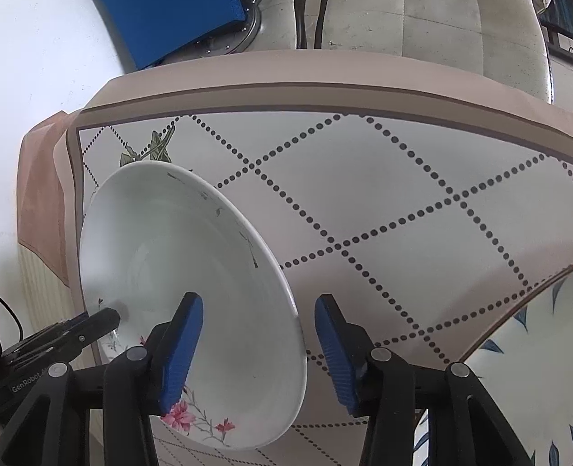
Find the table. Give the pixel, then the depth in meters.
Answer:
[396,202], 0.118 meters

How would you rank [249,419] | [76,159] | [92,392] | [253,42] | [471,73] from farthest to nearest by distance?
[253,42] > [76,159] > [249,419] > [471,73] > [92,392]

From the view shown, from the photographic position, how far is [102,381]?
0.060 m

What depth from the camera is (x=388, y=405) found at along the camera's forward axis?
0.189 ft

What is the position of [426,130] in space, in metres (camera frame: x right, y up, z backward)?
(0.063, 0.044, -0.106)

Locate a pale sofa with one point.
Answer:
[418,3]

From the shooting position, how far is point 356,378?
0.235 ft

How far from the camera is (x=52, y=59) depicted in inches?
13.14

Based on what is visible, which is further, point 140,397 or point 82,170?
point 82,170

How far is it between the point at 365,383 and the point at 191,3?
0.604m

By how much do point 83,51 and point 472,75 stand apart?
0.693m

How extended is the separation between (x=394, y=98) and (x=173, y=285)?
0.584 feet

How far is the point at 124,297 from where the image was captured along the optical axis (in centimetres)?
20.0

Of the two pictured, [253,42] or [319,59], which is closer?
[319,59]

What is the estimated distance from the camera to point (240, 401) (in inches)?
6.20

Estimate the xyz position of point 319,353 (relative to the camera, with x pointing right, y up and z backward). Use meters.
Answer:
(0.019, -0.067, -0.145)

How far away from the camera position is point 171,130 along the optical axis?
16.4 centimetres

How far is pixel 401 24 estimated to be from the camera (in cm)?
32.2

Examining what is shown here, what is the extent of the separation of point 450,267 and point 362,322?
0.051 m
